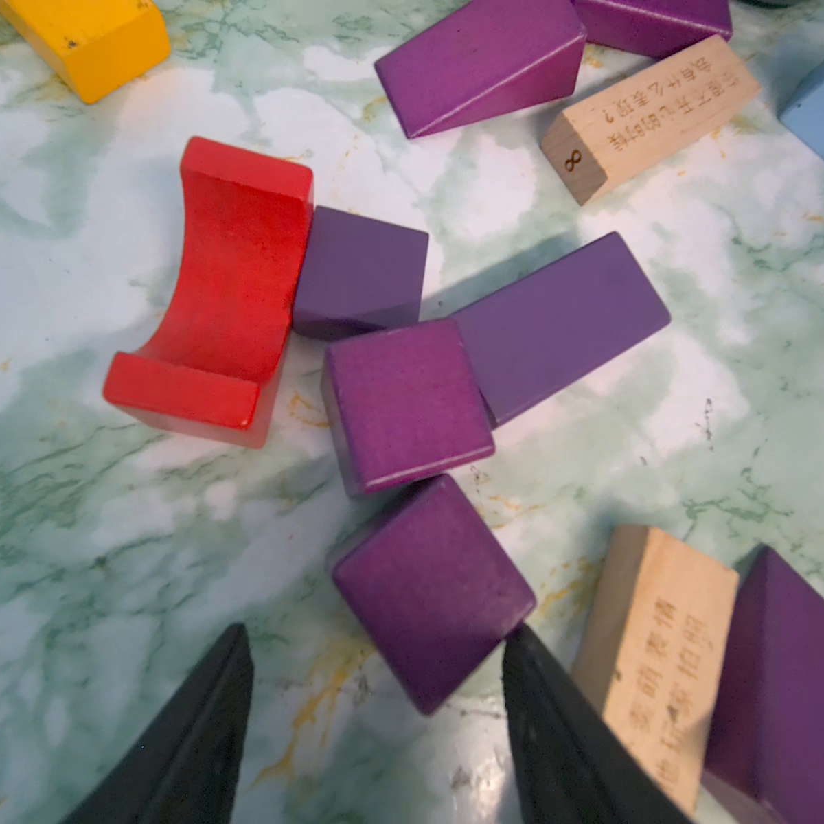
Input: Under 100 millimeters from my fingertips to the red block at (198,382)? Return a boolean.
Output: true
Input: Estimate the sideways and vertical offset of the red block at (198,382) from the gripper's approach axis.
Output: left: 33 millimeters; up: 48 millimeters
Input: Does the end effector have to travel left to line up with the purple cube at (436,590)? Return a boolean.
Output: false
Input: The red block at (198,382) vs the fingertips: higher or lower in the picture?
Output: higher
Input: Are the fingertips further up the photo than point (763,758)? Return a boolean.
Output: true
